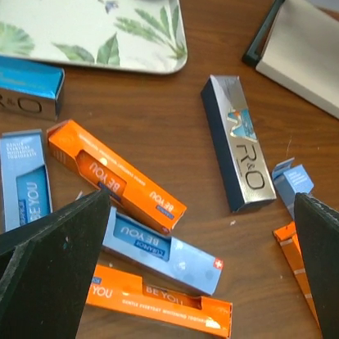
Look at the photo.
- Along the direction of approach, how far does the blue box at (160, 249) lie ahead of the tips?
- Looks like 5.7 centimetres.
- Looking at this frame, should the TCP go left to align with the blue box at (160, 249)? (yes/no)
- Yes
